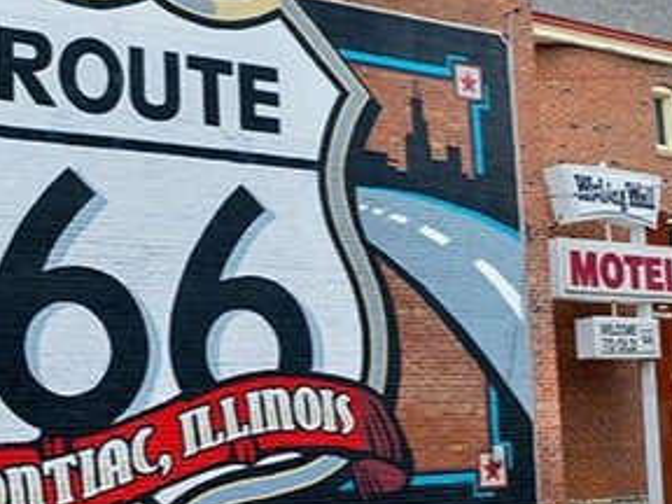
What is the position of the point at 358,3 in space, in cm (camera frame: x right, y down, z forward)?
(28, -320, 1870)

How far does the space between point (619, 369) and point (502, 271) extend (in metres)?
4.86

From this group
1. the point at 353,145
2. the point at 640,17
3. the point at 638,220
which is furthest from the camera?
the point at 640,17

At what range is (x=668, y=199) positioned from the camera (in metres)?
25.9

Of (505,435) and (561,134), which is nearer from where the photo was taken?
(505,435)

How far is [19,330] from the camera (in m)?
15.0

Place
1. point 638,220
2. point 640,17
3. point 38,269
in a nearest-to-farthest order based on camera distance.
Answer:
point 38,269 < point 638,220 < point 640,17

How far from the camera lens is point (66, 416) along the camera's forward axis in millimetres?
15189

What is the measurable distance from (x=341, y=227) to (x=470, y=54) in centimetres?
349

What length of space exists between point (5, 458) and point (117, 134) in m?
3.80

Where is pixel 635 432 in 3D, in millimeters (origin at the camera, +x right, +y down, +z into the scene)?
(4812, 2903, 23587)

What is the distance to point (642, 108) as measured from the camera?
25466 millimetres

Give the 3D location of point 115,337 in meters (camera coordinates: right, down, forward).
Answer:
(-2.40, 0.93, 15.76)

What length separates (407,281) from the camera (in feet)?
60.7

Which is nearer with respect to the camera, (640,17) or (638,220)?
(638,220)

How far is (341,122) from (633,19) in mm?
10214

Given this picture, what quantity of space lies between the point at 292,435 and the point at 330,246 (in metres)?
2.37

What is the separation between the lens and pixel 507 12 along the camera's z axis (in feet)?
66.9

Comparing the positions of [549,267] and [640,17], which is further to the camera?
[640,17]

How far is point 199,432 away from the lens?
53.4ft

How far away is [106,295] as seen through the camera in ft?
51.8

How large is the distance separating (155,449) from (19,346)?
6.39 ft

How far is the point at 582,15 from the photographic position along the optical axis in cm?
2541
